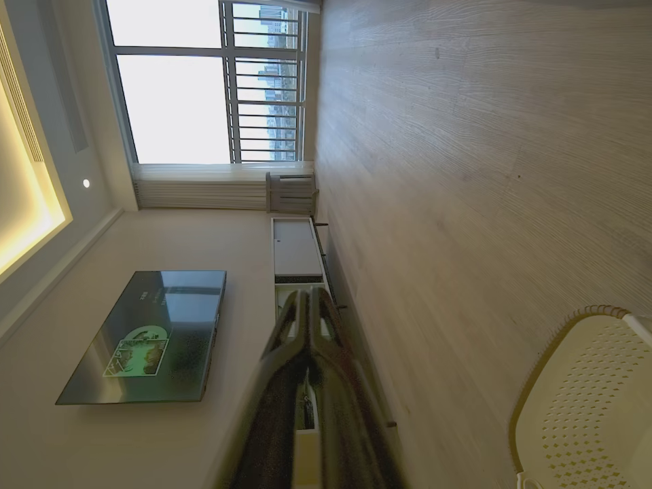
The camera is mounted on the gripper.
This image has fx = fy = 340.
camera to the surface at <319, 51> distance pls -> 11.3 ft
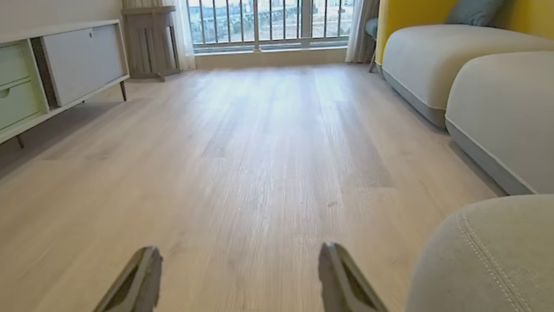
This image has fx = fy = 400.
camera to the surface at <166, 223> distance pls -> 3.8 ft
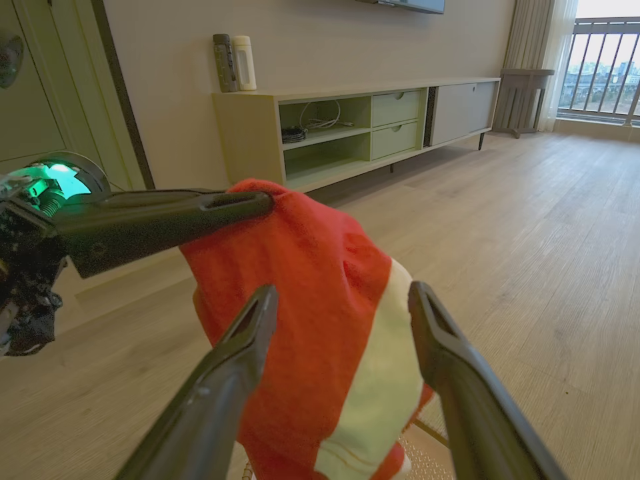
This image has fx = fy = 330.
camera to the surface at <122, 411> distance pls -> 2.3 ft
